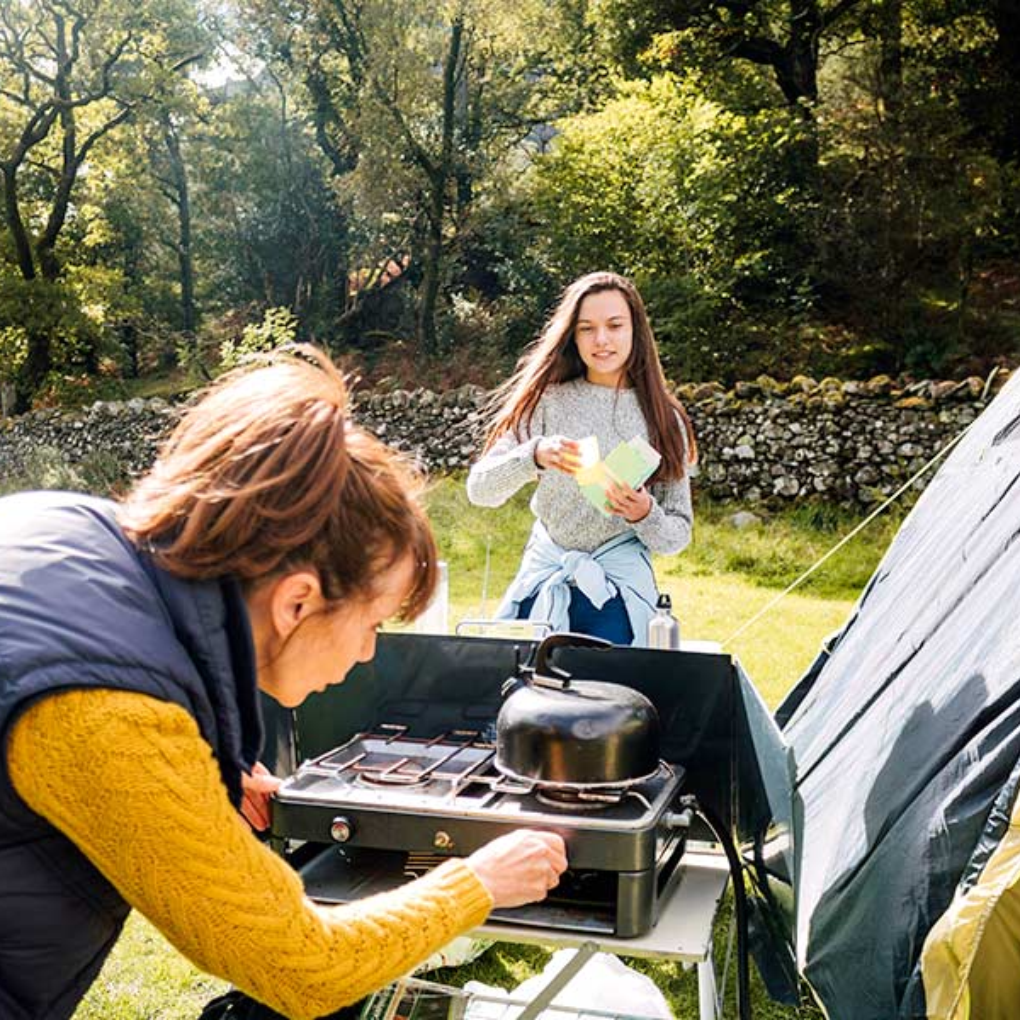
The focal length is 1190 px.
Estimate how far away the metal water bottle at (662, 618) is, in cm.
221.8
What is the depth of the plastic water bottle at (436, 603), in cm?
241.0
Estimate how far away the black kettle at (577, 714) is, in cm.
162.8
